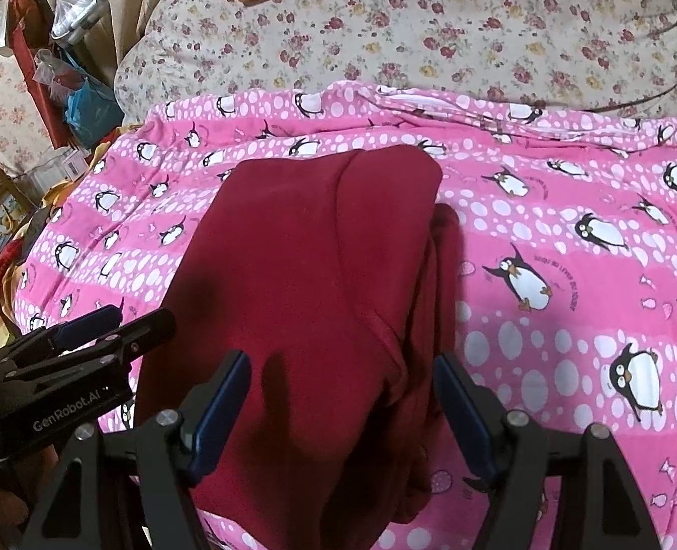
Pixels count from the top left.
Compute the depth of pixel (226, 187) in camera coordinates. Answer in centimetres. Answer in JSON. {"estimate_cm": 25.5}
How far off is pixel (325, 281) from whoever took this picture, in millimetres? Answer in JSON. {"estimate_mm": 161}
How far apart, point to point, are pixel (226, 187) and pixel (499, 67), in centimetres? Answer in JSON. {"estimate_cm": 40.1}
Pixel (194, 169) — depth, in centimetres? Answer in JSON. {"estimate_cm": 52.3}
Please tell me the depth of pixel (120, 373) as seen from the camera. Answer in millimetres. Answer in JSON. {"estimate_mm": 99}
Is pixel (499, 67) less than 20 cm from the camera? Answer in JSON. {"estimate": false}
